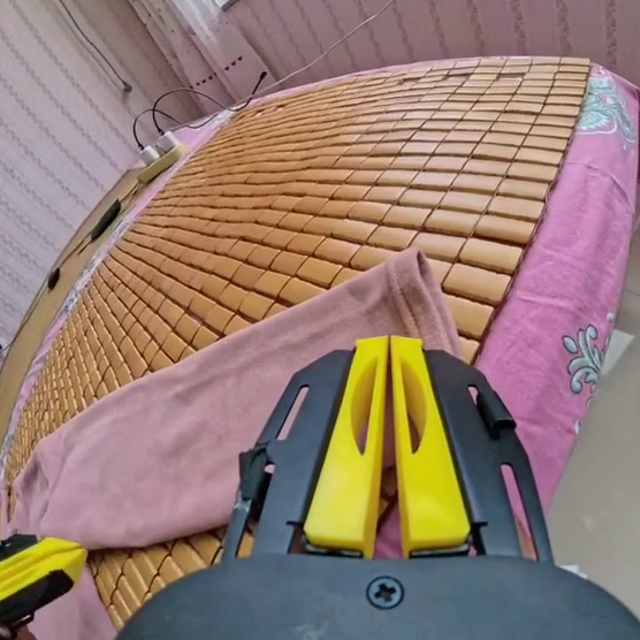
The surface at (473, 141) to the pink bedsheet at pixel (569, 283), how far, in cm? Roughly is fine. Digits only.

19

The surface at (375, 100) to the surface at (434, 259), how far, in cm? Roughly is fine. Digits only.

38

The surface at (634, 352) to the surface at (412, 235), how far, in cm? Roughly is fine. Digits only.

68

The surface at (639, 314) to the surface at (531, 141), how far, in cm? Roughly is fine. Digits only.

65

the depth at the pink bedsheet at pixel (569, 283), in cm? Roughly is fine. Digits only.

16

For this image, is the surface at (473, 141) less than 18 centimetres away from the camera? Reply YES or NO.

NO.

